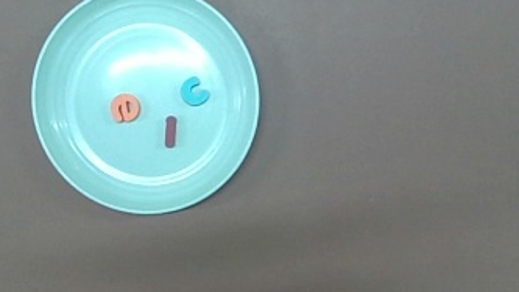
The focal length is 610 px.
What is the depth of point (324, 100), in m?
0.55
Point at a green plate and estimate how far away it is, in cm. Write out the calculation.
Position in the image: (145, 78)
Edge pixels: (64, 17), (226, 180)
Apparent span = sqrt((226 - 64)^2 + (180 - 17)^2) = 230 px
Physical span ≈ 19.7 cm
Distance from the camera = focal length * physical span / apparent span = 610 * 19.7 / 230 = 52.2 cm
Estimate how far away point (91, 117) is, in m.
0.54
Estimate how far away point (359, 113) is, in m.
0.55
